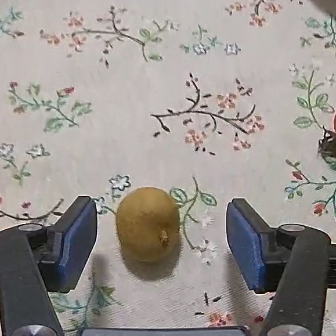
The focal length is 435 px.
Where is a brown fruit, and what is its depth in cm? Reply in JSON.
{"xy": [147, 231], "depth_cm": 16.4}
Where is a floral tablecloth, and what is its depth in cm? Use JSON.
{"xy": [71, 75], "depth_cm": 24.9}
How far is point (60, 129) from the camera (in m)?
0.225
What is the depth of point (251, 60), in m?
0.249
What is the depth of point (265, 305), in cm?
16.1
